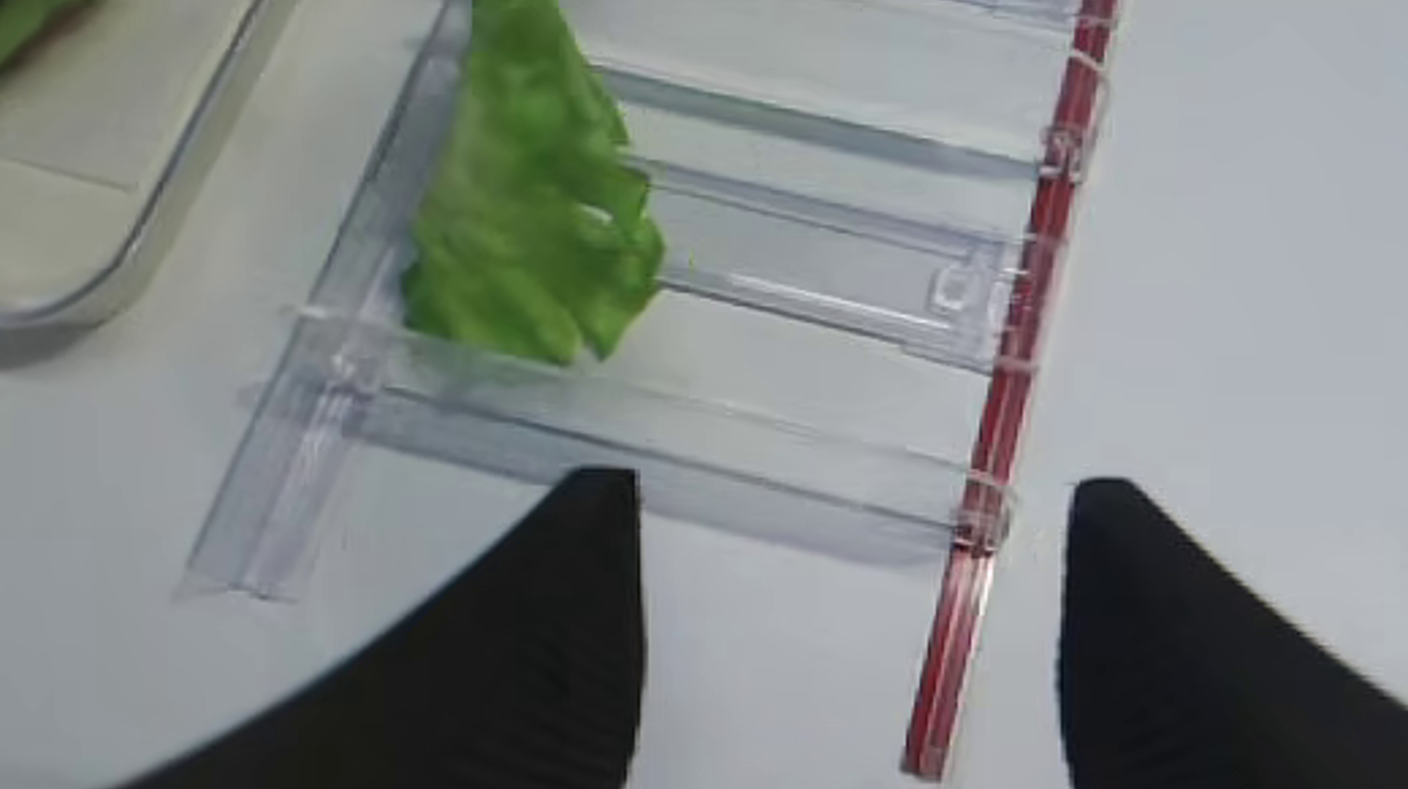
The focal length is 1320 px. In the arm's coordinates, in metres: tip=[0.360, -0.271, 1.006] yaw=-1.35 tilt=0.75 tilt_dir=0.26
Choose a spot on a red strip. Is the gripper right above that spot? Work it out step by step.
Red strip: at (1040, 283)
Where the gripper would land: (887, 692)
Gap right in the picture ≈ 0.042 m
Gap up in the picture ≈ 0.105 m
Picture right, in the arm's axes = (cos(yaw), sin(yaw)) = (cos(-1.35), sin(-1.35)) = (0.219, -0.976)
Picture up, in the arm's axes = (-sin(yaw), cos(yaw)) = (0.976, 0.219)
Move = gap right × picture right + gap up × picture up = 0.042 × (0.219, -0.976) + 0.105 × (0.976, 0.219) = (0.112, -0.018) m
Goal = tip + move = (0.360, -0.271) + (0.112, -0.018) = (0.472, -0.289) m
Distance to move = √(0.112² + (-0.018)²) = 0.113 m
Lined up (within 0.02 m)? 0.113 ≥ 0.02, so no
